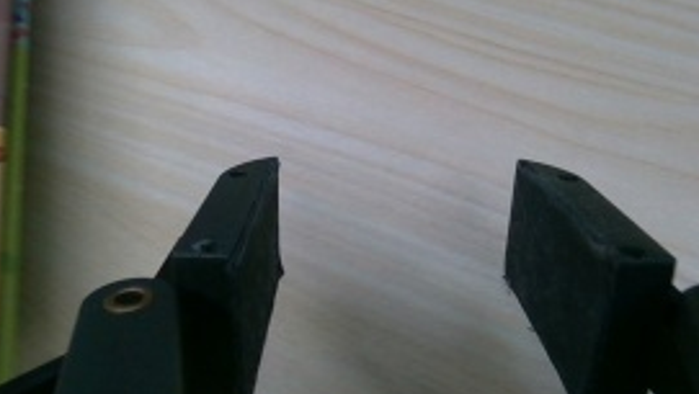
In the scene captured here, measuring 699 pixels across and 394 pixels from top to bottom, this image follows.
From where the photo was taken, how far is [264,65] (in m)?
0.156

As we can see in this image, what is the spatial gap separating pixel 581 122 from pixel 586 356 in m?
0.084

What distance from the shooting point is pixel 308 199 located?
5.33 inches

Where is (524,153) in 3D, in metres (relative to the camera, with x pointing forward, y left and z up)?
(0.139, -0.043, 0.011)

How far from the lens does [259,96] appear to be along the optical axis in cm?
15.1

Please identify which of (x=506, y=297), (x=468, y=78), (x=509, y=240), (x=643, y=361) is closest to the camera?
(x=643, y=361)

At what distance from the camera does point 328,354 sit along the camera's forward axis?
11.8 centimetres

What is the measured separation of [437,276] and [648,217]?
0.050 m

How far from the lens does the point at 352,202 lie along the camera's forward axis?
0.135 meters

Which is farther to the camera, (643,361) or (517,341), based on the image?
(517,341)

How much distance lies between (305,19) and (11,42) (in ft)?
0.254

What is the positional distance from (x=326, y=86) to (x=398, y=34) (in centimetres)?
2.7

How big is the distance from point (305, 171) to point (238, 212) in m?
0.063

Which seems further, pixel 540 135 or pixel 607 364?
pixel 540 135

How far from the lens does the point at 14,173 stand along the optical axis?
0.379 ft

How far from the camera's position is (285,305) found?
0.124 m

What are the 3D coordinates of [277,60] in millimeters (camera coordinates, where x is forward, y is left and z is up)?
(157, 20, 39)

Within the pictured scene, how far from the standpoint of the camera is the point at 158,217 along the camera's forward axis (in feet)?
0.443

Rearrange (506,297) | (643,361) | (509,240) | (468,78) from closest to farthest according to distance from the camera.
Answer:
(643,361) < (509,240) < (506,297) < (468,78)

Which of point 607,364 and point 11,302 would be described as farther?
point 11,302

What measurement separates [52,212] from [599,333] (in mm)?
125

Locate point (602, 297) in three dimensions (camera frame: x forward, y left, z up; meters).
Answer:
(0.069, -0.031, -0.012)

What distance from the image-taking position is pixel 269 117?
14.8 cm
